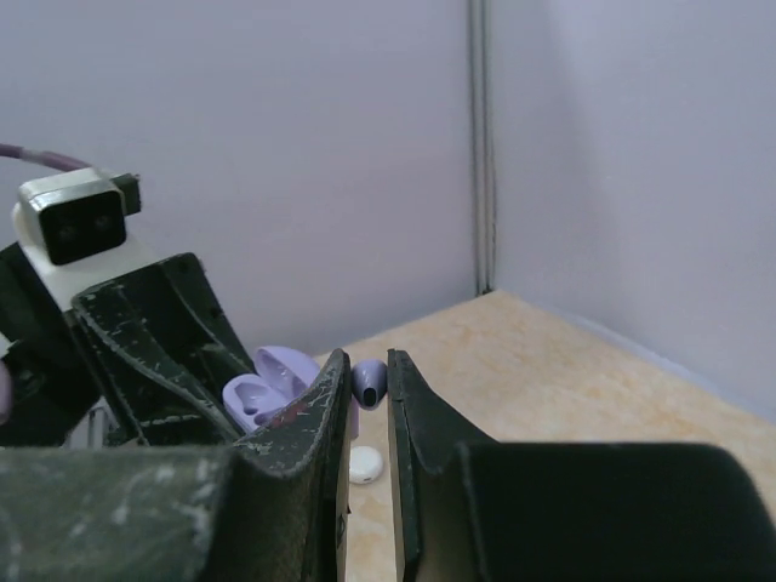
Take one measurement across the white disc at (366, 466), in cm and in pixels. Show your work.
Actual span ≈ 4.3 cm
Edges: (366, 446), (366, 483)
Span in pixels = 483 - 446 = 37 px
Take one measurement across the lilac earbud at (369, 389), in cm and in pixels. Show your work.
Actual span ≈ 1.5 cm
Edges: (369, 359), (369, 409)
Span in pixels = 409 - 359 = 50 px
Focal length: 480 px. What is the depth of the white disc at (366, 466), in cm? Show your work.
Distance from the camera = focal length × actual span / span in pixels = 480 × 4.3 / 37 = 55.8 cm
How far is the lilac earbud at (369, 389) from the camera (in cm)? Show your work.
Distance from the camera = focal length × actual span / span in pixels = 480 × 1.5 / 50 = 14.4 cm
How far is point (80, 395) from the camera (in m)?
0.339
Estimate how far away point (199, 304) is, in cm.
26.5
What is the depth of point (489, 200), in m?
0.924
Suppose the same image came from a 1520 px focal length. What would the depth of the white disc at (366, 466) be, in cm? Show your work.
Distance from the camera = focal length × actual span / span in pixels = 1520 × 4.3 / 37 = 176.6 cm
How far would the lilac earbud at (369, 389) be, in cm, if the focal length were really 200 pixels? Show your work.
Distance from the camera = focal length × actual span / span in pixels = 200 × 1.5 / 50 = 6.0 cm
